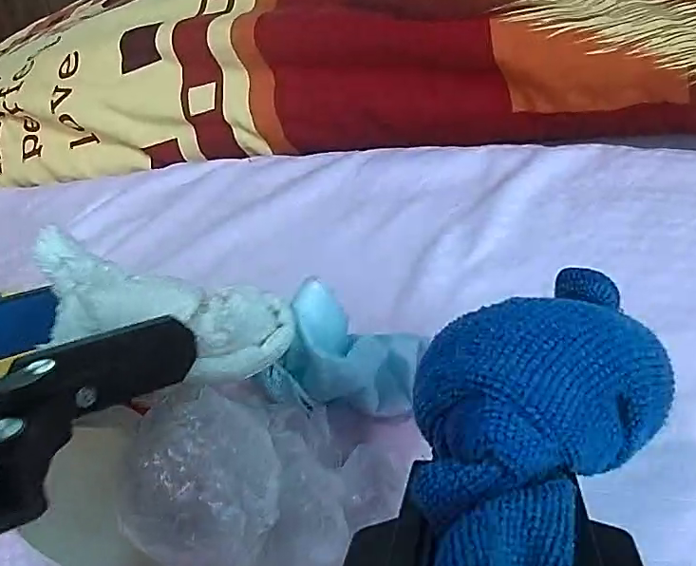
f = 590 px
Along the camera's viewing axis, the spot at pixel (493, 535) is 7.8 centimeters out.
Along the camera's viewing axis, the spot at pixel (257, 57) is 39.2 centimeters out.
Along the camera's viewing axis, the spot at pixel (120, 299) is 15.9 centimeters out.
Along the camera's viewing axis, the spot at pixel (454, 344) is 10.7 centimeters out.
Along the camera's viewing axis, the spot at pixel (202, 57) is 41.4 centimeters out.
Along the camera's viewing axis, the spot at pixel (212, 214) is 35.3 centimeters out.
